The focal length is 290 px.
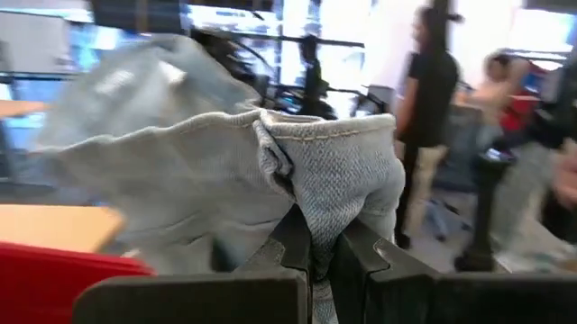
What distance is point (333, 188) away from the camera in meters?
0.087

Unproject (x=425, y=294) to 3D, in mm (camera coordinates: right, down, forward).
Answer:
(17, 17, 38)

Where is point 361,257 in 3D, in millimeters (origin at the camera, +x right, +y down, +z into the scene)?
(15, 20, 64)

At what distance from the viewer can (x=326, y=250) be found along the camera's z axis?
8.8 cm

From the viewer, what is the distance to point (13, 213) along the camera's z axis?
0.942m

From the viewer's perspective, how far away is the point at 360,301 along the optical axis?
0.207ft

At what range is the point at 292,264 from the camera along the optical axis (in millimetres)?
62

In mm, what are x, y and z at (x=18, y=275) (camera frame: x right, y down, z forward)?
(-546, 223, 579)

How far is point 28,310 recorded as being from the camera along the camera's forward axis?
0.610 metres

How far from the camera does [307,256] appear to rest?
2.60 inches

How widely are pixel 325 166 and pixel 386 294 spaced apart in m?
0.043

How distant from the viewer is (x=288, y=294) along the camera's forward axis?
0.035 m

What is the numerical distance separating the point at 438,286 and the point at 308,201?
0.053m

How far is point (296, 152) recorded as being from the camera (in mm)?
84

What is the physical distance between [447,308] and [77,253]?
0.740 m
